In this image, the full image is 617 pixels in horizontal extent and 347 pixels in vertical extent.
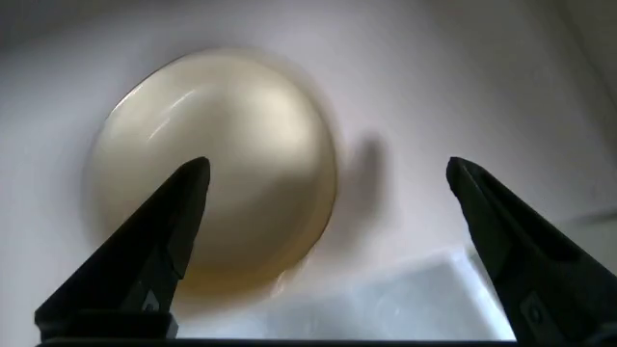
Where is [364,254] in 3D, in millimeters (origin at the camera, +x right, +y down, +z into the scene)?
(35, 51, 194)

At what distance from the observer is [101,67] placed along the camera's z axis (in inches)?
9.82

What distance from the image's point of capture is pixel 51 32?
0.849 feet

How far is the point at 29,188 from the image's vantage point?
0.733 feet

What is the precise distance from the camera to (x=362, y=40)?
0.724 ft

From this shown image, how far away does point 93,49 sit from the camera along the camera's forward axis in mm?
254

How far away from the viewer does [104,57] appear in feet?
0.826

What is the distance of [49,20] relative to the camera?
0.854ft

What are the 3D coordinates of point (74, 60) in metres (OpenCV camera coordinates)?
(-0.188, -0.091, 0.253)

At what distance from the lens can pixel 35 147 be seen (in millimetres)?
231

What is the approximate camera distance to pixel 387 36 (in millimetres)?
221
